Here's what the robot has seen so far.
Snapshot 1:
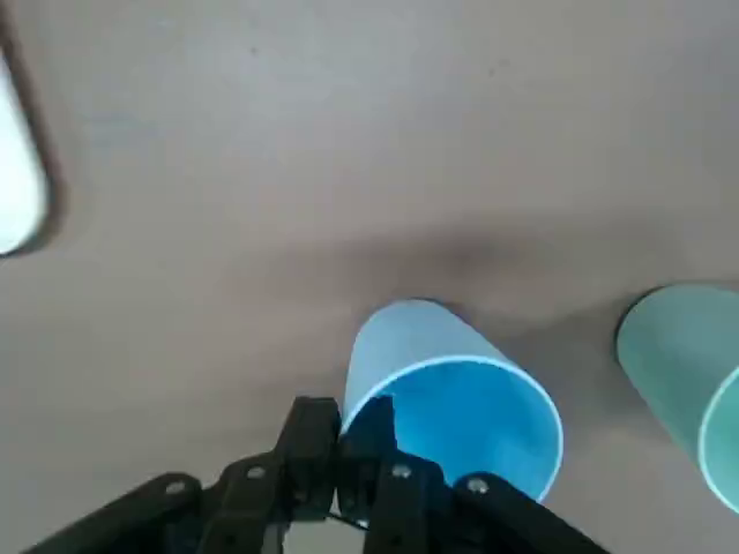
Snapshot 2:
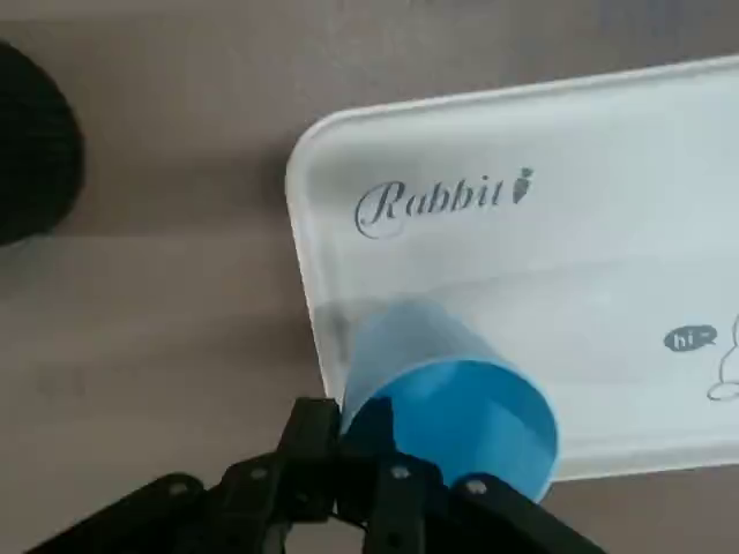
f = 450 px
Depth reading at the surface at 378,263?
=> 23.1 centimeters from the camera.
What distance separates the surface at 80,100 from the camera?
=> Its depth is about 20.6 centimeters.
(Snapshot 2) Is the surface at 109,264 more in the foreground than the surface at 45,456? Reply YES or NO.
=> YES.
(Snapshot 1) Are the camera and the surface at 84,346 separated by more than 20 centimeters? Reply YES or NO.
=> YES.
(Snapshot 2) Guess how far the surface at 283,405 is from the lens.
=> 26.3 centimeters.
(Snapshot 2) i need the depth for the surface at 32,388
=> It's 26.1 centimeters away.
